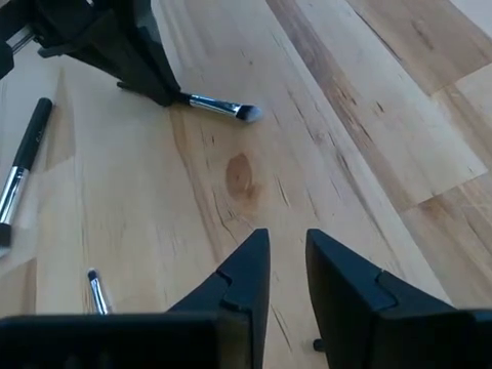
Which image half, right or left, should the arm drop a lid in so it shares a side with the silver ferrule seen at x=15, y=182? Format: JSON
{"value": "left"}
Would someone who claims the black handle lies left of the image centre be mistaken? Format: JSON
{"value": "no"}
